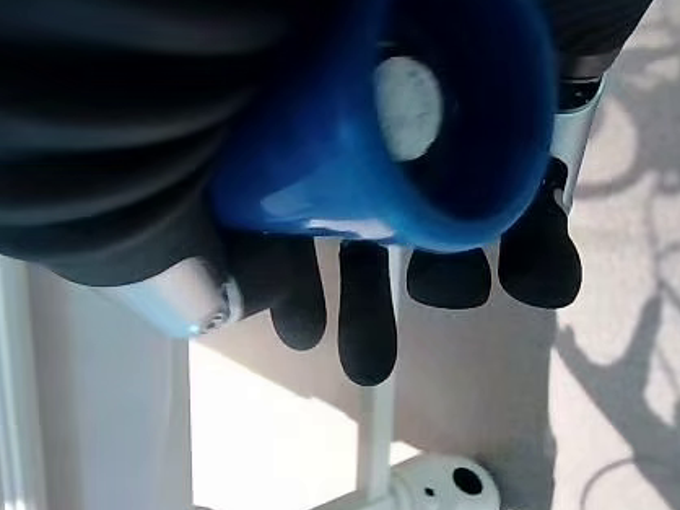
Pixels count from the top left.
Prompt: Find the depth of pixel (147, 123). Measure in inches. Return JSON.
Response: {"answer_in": 2.2}

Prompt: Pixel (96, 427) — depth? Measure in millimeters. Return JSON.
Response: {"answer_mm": 214}

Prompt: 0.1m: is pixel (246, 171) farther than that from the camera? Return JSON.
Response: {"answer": false}

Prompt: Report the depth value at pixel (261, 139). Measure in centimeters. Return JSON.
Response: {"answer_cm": 6.5}

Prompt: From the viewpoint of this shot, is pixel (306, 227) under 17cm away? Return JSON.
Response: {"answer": true}

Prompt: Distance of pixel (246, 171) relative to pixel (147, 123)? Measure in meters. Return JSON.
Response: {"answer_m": 0.015}

